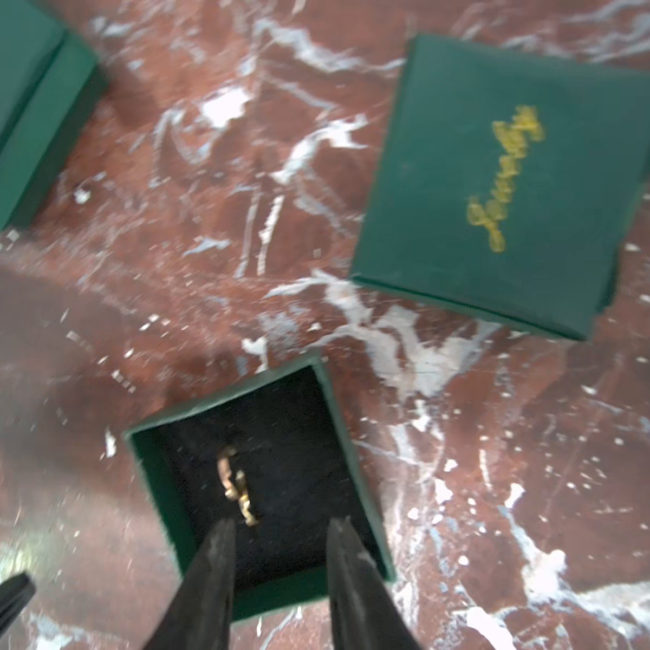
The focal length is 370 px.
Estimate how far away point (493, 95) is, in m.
0.125
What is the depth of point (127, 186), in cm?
17.1
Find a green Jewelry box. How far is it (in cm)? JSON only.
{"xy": [273, 416], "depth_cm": 15.6}
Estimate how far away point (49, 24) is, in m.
0.135
